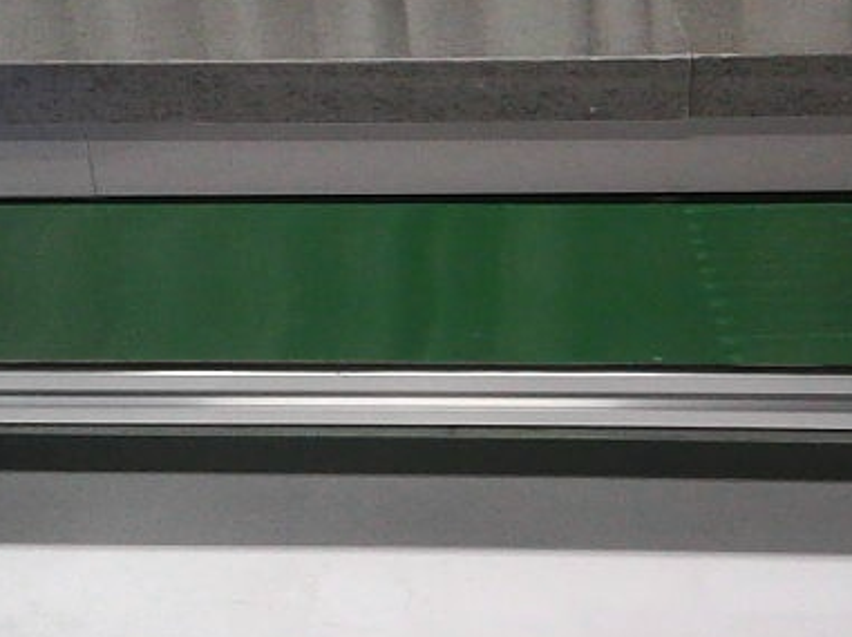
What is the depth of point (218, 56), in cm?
65.5
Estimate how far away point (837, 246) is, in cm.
43.9
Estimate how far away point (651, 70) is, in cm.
64.1
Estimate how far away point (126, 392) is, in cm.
37.0
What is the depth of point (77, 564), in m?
0.374
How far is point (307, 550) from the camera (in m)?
0.379
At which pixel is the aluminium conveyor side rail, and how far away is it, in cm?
(367, 401), 36.7 cm
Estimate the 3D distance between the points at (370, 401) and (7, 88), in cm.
42.7
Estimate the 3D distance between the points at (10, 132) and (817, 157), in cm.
50.6
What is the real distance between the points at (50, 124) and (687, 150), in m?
0.397
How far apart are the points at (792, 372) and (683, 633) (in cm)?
8.9
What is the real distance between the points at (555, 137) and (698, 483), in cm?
32.6
